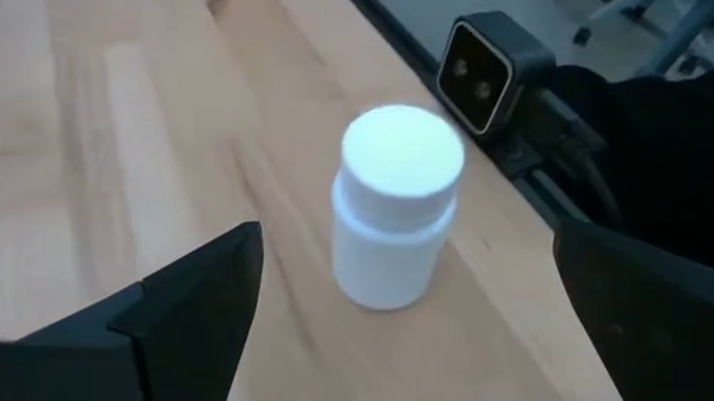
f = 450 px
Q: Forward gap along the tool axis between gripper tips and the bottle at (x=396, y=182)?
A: 17 mm
